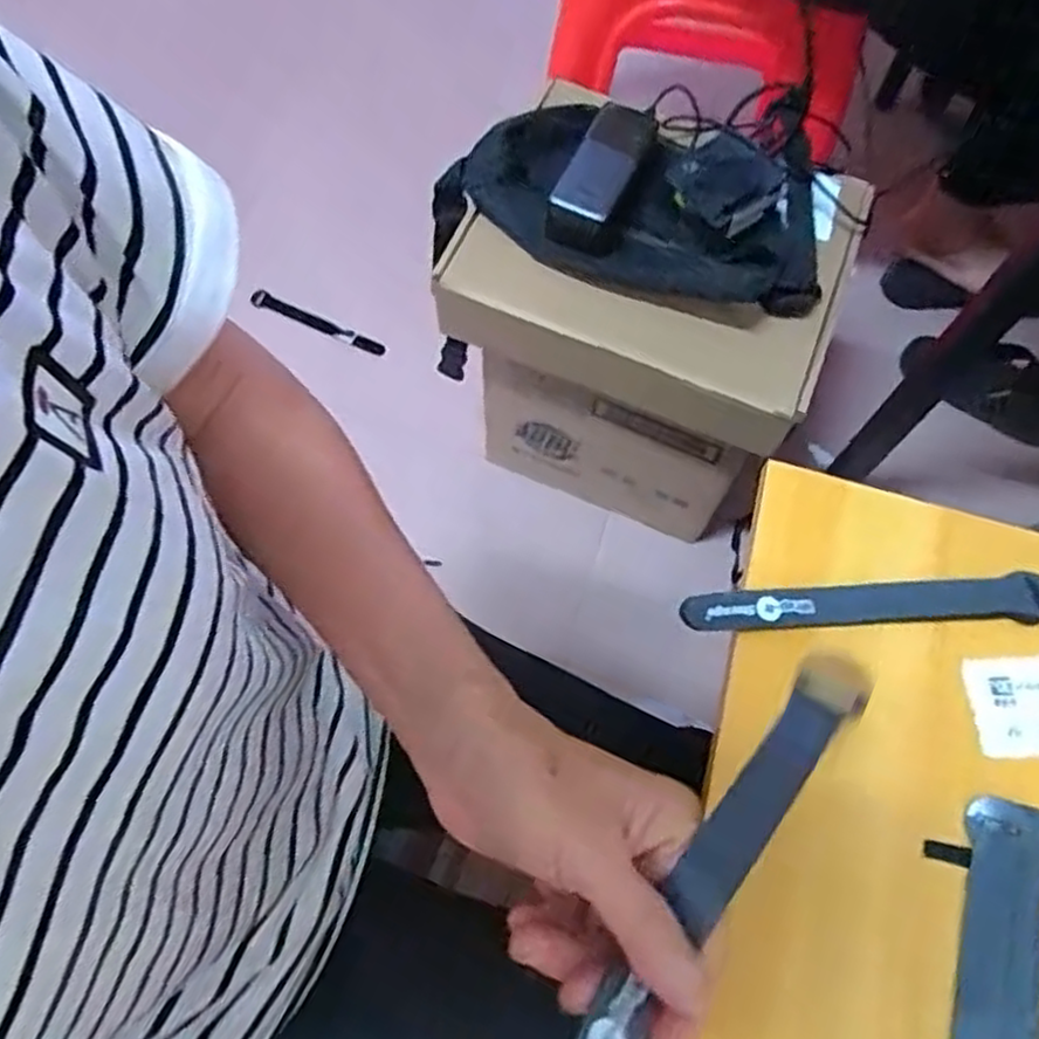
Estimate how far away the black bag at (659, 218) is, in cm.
69.8
